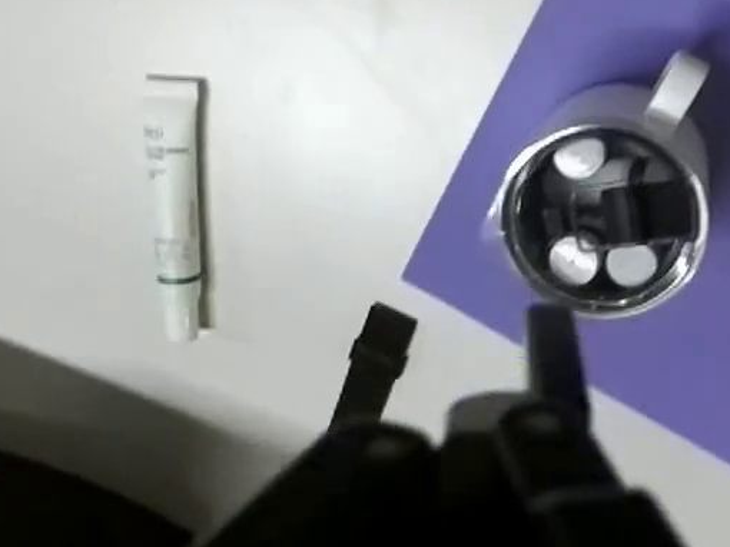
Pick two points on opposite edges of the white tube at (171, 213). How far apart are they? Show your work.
Real span ≈ 14.3 cm
Opposite edges: (171, 78), (171, 340)
Span in the image = 340 − 78 = 262 px
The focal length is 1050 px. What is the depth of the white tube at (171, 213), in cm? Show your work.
Depth = focal length × real span / span in the image = 1050 × 14.3 / 262 = 57.3 cm
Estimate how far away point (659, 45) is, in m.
0.499
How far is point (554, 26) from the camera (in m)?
0.506
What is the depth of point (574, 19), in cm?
50.3
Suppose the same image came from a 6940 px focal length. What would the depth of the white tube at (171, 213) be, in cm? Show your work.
Depth = focal length × real span / span in the image = 6940 × 14.3 / 262 = 378.8 cm
